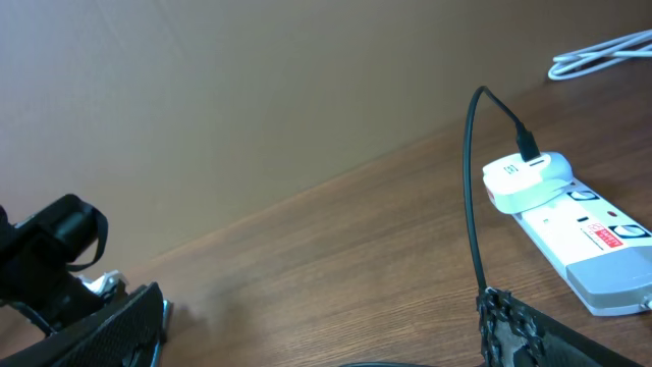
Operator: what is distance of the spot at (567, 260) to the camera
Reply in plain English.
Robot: The camera is 24.6cm from the spot at (567, 260).
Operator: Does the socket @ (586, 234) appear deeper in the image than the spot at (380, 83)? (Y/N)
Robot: N
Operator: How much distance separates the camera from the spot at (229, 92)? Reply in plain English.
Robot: It's 57.9cm away.
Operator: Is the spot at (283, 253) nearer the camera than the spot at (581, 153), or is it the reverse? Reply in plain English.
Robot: The closer one is the spot at (581, 153).
